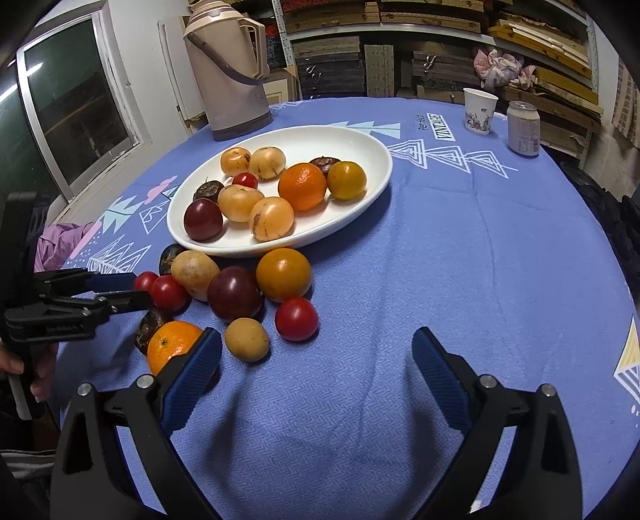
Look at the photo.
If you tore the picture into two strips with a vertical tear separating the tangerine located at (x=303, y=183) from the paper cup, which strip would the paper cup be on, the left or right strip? right
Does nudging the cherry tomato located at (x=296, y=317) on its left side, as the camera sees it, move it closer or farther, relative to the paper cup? closer
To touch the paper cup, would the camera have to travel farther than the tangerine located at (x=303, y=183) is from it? yes
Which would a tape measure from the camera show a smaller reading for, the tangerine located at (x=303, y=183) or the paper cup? the tangerine
